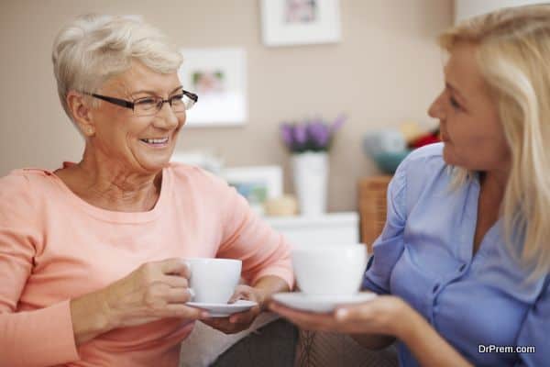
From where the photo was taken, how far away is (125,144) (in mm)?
1540

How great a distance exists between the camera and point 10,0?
3963mm

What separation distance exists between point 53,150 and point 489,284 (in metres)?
3.24

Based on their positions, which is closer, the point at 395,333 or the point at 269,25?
the point at 395,333

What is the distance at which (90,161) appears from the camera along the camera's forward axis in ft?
5.27

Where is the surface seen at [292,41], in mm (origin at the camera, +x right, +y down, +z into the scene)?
(98, -778, 3979)

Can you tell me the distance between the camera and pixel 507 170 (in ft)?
4.12

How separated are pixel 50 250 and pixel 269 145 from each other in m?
2.67

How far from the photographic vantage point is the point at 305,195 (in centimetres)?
383

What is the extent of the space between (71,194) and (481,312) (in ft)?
2.79

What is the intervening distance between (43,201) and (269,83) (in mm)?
2655

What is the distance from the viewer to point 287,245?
1.81 metres

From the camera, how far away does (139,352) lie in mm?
1494

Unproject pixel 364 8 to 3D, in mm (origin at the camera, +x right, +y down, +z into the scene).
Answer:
(496, -969, 4020)

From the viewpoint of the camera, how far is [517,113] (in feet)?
3.75

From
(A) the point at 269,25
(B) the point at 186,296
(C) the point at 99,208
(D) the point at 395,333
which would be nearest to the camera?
(D) the point at 395,333

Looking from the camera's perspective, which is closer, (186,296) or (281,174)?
(186,296)

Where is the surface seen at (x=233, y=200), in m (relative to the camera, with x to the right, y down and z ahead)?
(-0.10, 0.04, 1.72)

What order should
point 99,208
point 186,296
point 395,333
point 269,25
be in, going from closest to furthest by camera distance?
1. point 395,333
2. point 186,296
3. point 99,208
4. point 269,25

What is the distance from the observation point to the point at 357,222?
12.7 feet

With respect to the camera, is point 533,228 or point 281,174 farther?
point 281,174

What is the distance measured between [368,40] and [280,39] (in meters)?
0.49

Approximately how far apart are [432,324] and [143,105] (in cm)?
73
